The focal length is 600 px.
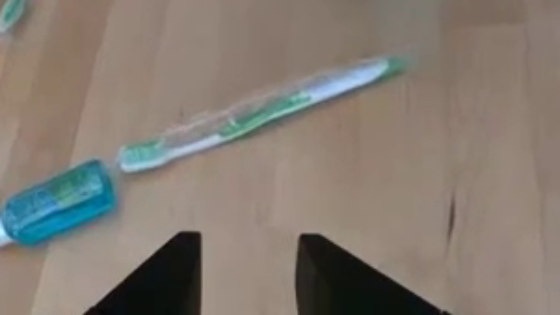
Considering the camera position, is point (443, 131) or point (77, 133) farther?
point (77, 133)

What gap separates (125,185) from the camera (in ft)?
1.237

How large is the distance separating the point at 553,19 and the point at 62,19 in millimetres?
336

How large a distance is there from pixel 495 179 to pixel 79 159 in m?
0.254

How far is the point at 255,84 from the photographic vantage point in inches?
15.52

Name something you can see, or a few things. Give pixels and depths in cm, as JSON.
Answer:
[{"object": "green-and-white toothbrush", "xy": [261, 116], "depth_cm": 37.8}]

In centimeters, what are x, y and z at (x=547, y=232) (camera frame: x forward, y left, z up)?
(32.9, -13.4, -3.8)

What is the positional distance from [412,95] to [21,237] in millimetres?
254

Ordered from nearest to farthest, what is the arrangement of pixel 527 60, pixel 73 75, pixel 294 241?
1. pixel 294 241
2. pixel 527 60
3. pixel 73 75

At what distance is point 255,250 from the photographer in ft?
1.136

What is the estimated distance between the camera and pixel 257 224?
1.158 ft

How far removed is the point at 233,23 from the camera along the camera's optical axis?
419 mm

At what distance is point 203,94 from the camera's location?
39.8cm

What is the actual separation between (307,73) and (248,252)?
4.80 inches

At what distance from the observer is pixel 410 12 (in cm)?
40.0

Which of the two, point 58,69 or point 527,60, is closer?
point 527,60

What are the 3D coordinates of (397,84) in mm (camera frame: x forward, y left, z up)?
(378, -69, 44)

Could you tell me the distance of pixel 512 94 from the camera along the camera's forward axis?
36.4 cm
